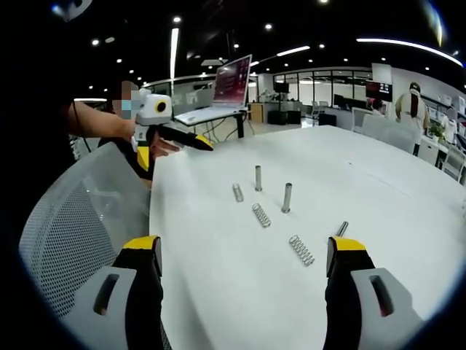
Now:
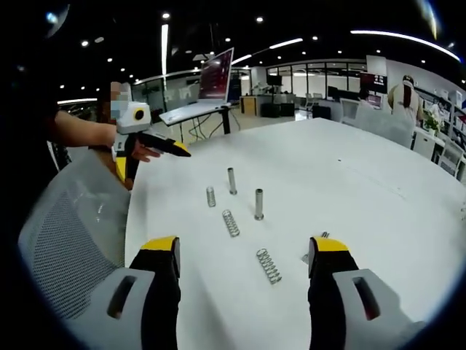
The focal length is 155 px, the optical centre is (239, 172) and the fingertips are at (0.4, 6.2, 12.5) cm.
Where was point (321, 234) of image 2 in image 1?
[341, 224]
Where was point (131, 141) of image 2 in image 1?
[151, 132]
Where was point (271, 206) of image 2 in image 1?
[296, 201]
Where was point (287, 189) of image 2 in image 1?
[308, 187]
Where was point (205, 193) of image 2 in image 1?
[232, 189]
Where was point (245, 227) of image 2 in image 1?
[274, 218]
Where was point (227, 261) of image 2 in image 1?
[262, 248]
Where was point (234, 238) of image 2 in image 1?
[266, 228]
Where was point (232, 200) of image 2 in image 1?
[258, 196]
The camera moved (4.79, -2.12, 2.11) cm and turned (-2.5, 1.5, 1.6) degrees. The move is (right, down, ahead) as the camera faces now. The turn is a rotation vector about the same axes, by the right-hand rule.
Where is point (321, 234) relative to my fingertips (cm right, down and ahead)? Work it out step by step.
Match in image 1: (341, 224)
Lens distortion: large, but it mostly cancels out here
With the camera's turn undone = (341, 224) rotated by (2.5, -1.5, -1.6) degrees = (335, 213)
Shift in y = 213 - 234 = -21 px
Pixels from centre = 213 - 172 = 41 px
Depth = (focal length * move down - pixels from centre * move ahead) / shift = (155 * (-2.12) - 41 * 2.11) / (-21) = (-328.6 - 86.51) / (-21) = -415.11 / (-21) = 19.8 cm
Right of the camera: about 12.6 cm
Down from the camera: about 9.5 cm
Offset = (right, down, depth) - fingertips = (12.6, 9.5, 19.8) - (0.4, 6.2, 12.5) = (12.2, 3.3, 7.3) cm
Between the fingers? no
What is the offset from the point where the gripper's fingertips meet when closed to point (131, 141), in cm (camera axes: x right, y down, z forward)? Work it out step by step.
Match in image 1: (151, 132)
Lens distortion: too large to triangulate
Depth: about 24.0 cm
Right of the camera: about -20.7 cm
Down from the camera: about -6.0 cm
Offset = (right, down, depth) - fingertips = (-20.7, -6.0, 24.0) - (0.4, 6.2, 12.5) = (-21.1, -12.2, 11.5) cm
Between the fingers? no
